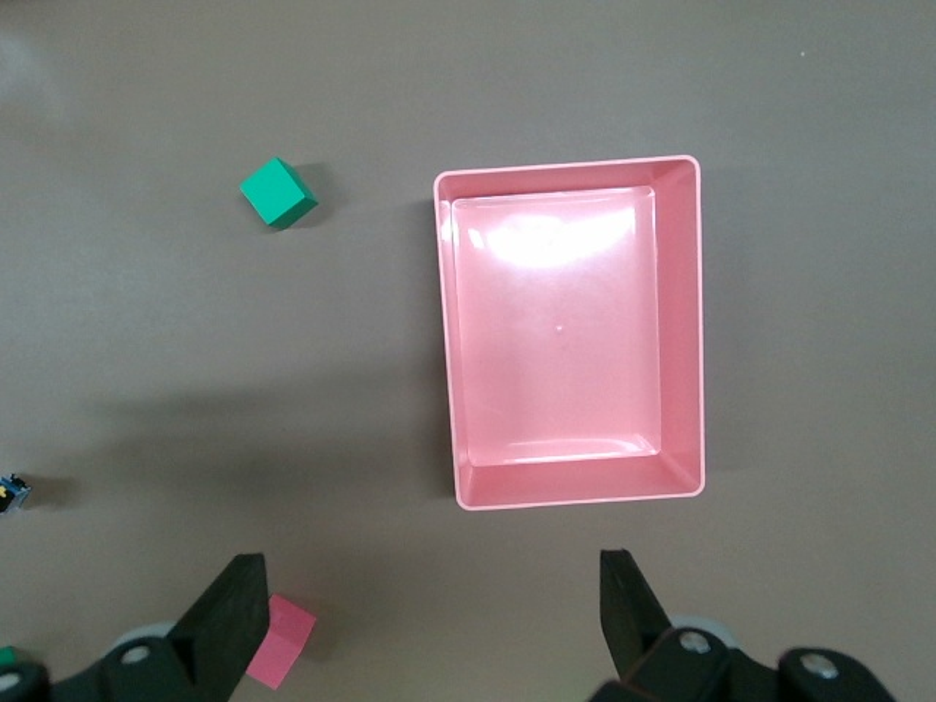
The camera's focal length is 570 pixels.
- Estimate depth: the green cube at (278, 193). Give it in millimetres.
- 560 millimeters
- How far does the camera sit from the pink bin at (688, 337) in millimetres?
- 550 millimeters
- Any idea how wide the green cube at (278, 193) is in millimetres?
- 54 millimeters
